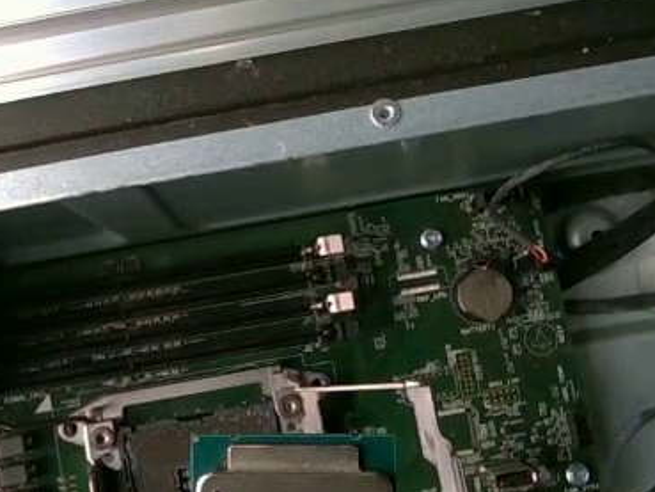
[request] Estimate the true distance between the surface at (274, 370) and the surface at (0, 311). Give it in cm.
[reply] ~10.6 centimeters
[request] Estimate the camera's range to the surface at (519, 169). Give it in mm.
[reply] 262 millimeters.
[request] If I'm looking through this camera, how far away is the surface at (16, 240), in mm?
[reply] Depth: 228 millimeters.
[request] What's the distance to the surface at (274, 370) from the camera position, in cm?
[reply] 26.1 centimeters.
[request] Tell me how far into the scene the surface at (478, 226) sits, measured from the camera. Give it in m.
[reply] 0.275 meters, roughly.
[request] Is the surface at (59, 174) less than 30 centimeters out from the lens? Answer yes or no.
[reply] Yes
